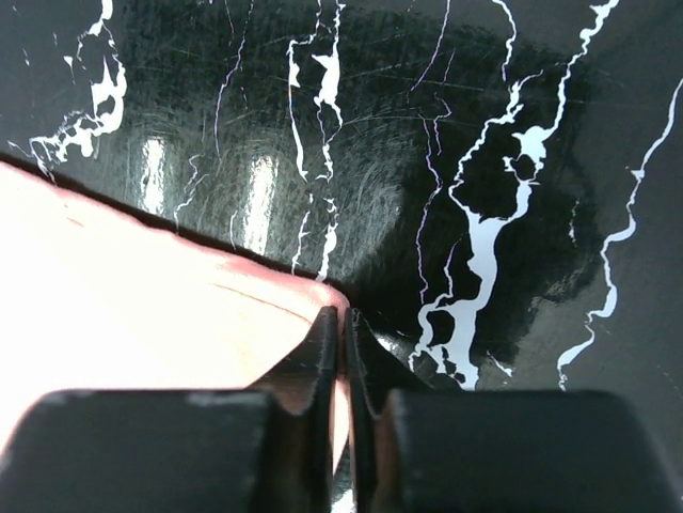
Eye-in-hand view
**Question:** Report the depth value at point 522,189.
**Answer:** It's 124 millimeters away.

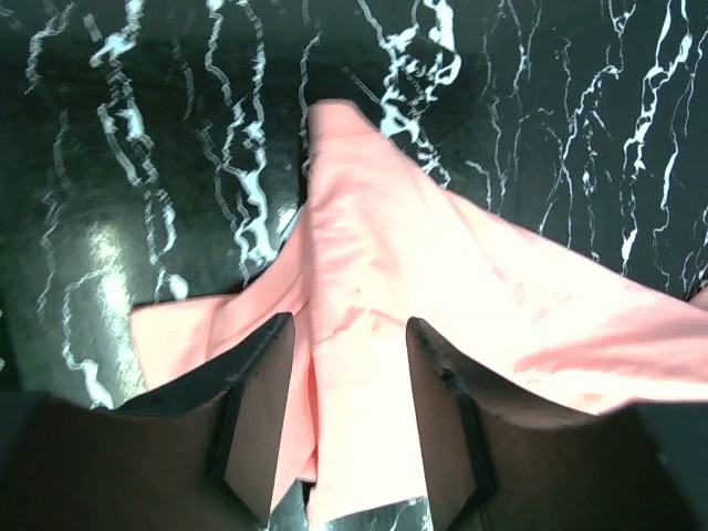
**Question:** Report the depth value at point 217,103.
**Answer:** It's 245 millimeters away.

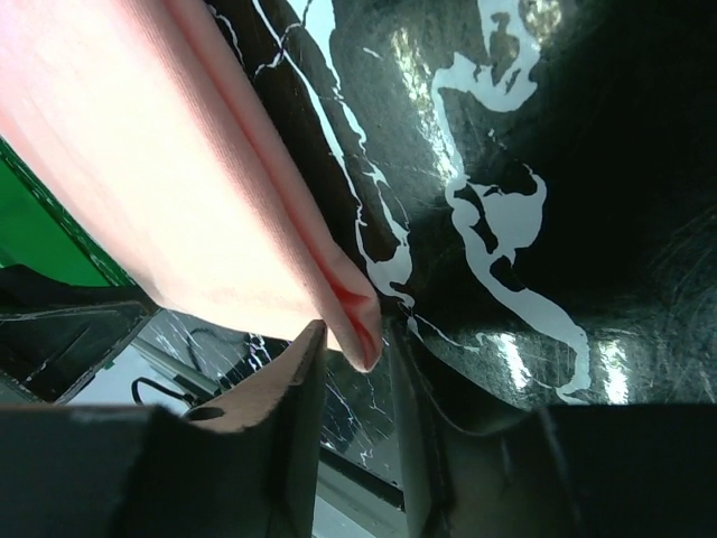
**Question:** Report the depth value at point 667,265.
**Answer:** It's 77 millimeters away.

